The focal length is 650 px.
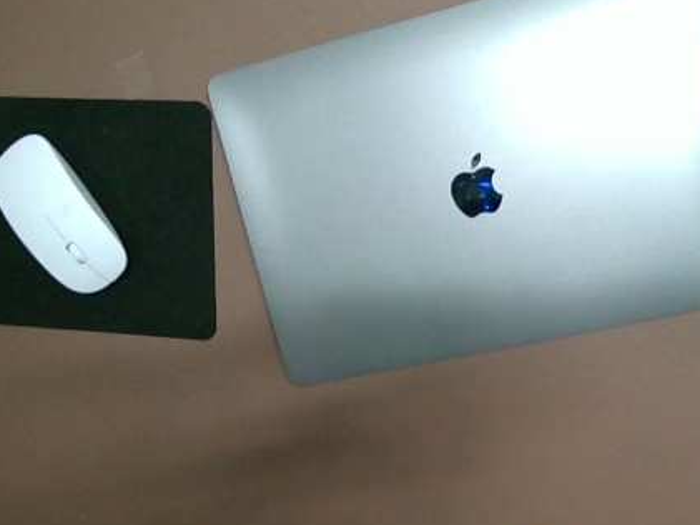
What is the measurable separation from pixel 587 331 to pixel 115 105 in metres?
0.346

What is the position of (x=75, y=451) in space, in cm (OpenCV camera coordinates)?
(-20.9, 14.5, 49.7)

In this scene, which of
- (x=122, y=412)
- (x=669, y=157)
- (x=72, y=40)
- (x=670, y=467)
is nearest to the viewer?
(x=669, y=157)

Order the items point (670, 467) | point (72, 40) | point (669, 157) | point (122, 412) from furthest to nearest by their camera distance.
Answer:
point (122, 412) > point (72, 40) > point (670, 467) > point (669, 157)

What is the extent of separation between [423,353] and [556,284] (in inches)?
3.81

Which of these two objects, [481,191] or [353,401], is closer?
[481,191]

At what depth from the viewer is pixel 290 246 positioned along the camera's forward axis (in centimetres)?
43.2

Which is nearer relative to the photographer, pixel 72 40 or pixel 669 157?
pixel 669 157

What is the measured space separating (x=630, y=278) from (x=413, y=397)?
163mm

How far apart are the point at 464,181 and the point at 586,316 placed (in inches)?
4.53

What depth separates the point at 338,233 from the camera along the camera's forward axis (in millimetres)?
424

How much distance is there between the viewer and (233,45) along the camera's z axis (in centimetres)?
43.1

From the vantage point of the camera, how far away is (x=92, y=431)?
0.492 meters

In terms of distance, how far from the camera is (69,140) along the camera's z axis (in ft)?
1.516

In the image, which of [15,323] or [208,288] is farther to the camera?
[15,323]

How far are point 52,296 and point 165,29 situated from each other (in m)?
0.205

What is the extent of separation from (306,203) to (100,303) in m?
0.172

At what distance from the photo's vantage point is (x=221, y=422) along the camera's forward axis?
1.537ft

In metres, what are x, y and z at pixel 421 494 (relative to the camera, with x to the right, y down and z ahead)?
(0.051, 0.165, 0.444)

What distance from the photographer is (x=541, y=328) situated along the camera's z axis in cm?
40.5

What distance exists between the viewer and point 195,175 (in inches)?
17.59

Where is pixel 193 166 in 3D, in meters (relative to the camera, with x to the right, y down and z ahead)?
(-0.103, -0.063, 0.446)

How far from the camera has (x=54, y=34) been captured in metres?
0.455
